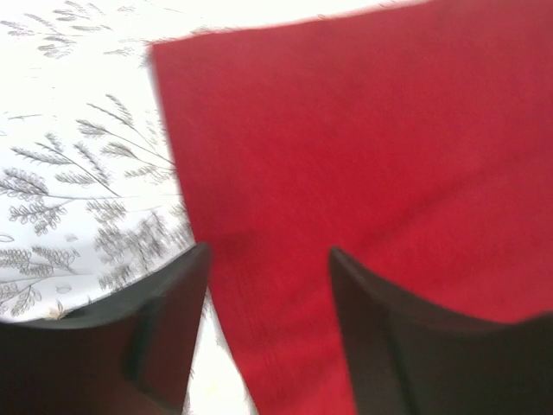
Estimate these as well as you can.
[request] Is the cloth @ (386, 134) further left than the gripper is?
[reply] no
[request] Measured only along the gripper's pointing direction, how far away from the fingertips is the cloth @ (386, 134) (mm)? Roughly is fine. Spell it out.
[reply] ninety-two millimetres
